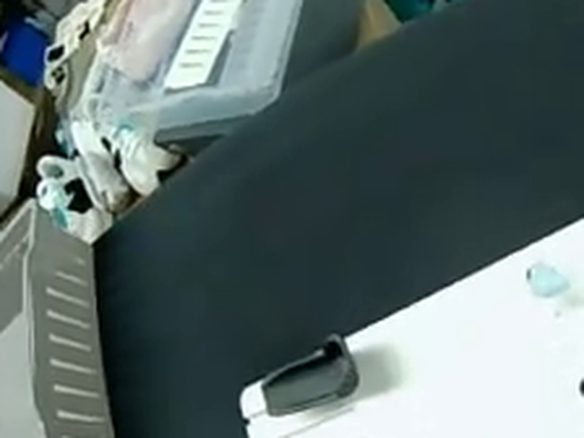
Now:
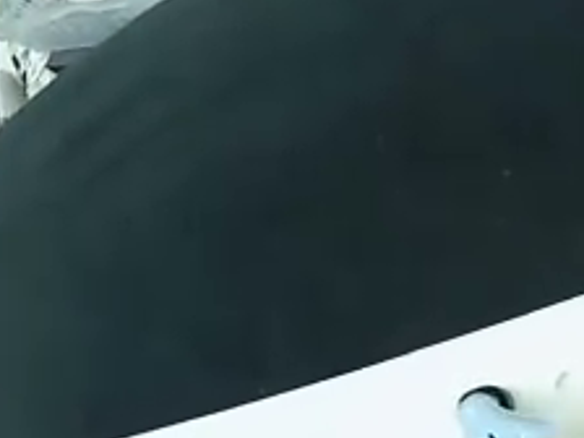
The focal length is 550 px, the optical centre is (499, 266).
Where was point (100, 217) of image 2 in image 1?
[286, 226]
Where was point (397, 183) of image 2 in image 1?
[480, 181]
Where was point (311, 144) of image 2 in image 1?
[428, 167]
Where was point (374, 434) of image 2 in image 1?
[485, 303]
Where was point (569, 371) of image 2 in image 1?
[579, 255]
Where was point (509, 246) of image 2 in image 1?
[542, 203]
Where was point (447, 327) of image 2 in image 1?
[516, 247]
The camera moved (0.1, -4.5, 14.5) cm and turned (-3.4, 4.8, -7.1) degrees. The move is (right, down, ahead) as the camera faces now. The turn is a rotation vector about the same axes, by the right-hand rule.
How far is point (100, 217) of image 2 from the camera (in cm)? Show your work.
Match in image 1: (286, 226)
Lens distortion: too large to triangulate
Depth: about 18.1 cm
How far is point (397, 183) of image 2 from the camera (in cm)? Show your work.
Match in image 1: (480, 181)
Lens distortion: small
With the camera's turn undone = (480, 181) rotated by (3.4, -4.8, 7.1) degrees = (446, 142)
Disparity in x = 446 - 397 = 49 px
Pixels from centre = 446 - 499 = -53 px
Depth = (focal length * move right - pixels from centre * move ahead) / disparity = (550 * 0.1 - (-53) * 14.5) / 49 = (55 - (-768.5)) / 49 = 823.5 / 49 = 16.8 cm
